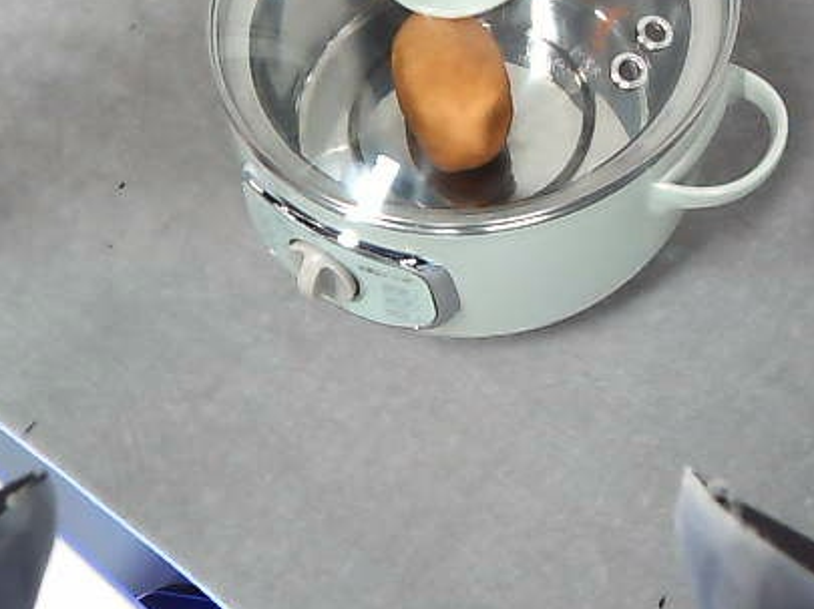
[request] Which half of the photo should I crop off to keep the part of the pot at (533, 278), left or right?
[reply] left
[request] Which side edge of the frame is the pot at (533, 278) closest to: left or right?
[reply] right
